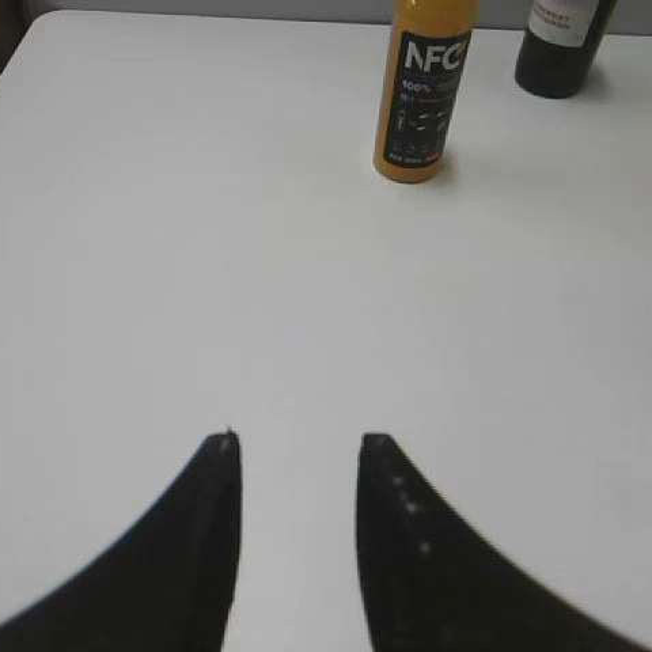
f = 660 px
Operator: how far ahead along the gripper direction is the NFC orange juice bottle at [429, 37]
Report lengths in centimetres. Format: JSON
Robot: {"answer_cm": 35.6}
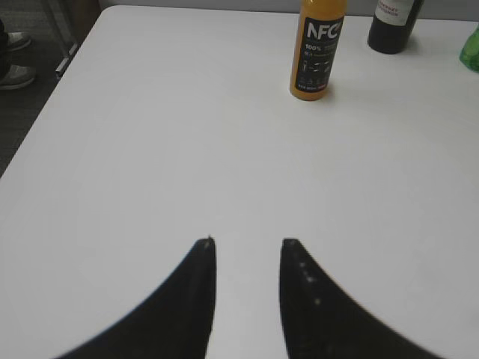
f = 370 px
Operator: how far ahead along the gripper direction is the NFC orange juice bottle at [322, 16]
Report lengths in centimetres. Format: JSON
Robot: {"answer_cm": 35.3}
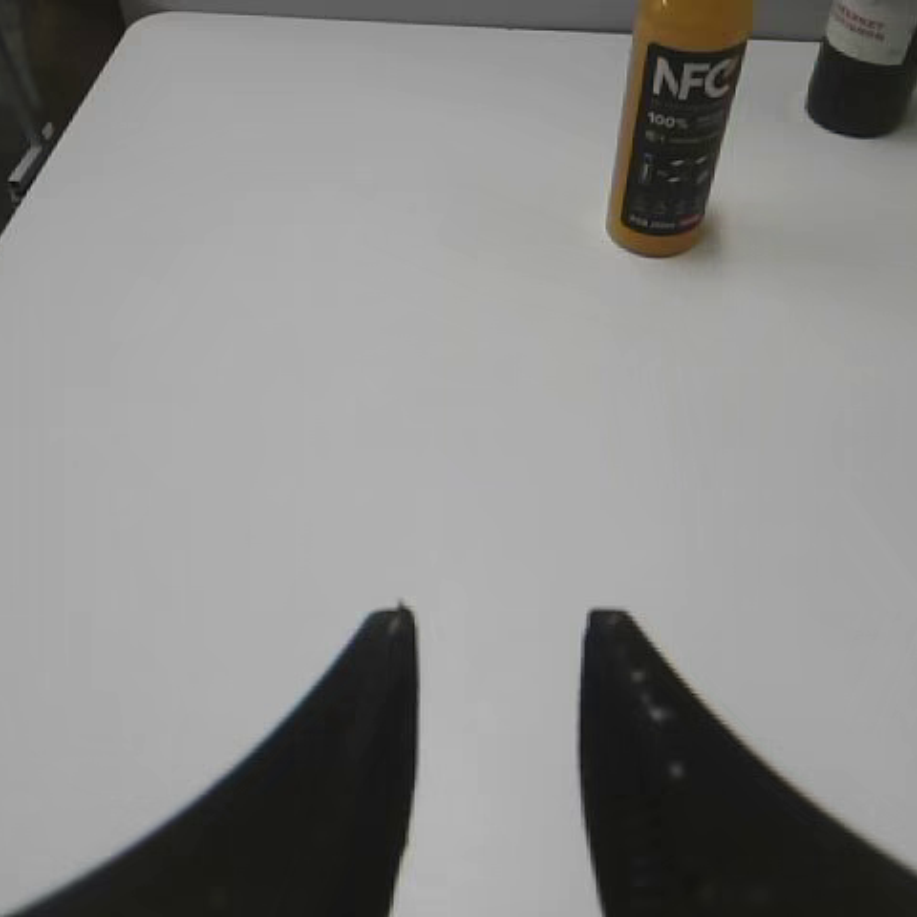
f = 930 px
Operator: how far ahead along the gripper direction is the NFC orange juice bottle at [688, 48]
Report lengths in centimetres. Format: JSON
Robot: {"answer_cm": 35.4}
